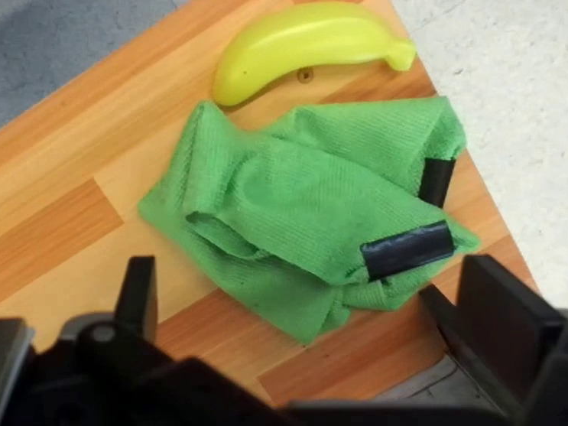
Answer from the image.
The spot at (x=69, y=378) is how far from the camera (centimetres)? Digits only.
10.5
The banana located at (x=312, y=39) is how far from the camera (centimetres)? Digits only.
28.5
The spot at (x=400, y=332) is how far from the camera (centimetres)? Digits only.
35.0
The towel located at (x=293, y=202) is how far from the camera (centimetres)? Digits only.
28.1
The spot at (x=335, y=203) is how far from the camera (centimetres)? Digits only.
28.6
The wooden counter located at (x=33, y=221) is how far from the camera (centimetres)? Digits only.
30.2
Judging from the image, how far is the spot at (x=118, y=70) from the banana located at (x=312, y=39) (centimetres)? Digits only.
10.2
